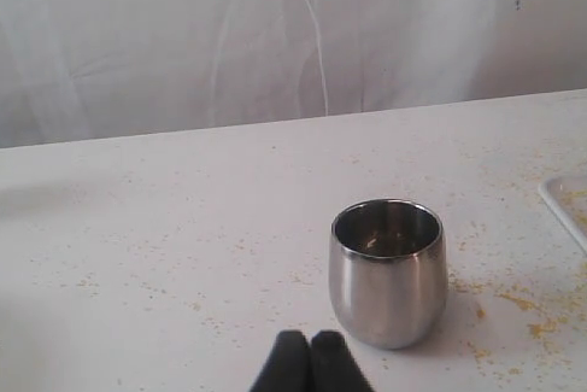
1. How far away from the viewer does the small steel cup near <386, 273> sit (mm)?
334
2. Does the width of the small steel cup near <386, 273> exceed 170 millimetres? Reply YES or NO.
NO.
